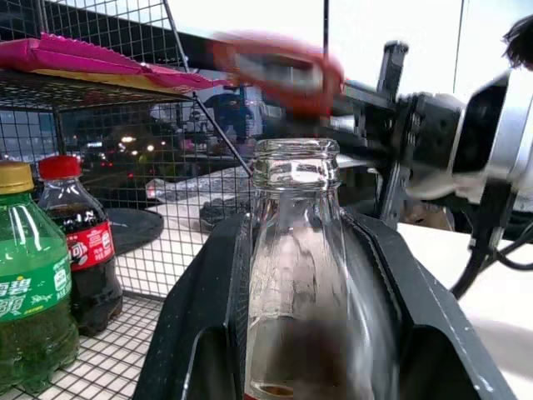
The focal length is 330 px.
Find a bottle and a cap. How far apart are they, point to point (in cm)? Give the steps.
Bottle: pixel (65, 200), depth ≈ 27.6 cm
Cap: pixel (15, 174), depth ≈ 21.3 cm
Gap across the image ≈ 1.8 cm
Depth gap = 27.6 - 21.3 = 6.3 cm
Total distance = √(gap across the image² + depth gap²) = √(1.8² + 6.3²) = 6.6 cm
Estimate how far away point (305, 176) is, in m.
0.090
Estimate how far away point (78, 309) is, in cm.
29.2
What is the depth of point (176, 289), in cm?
6.5
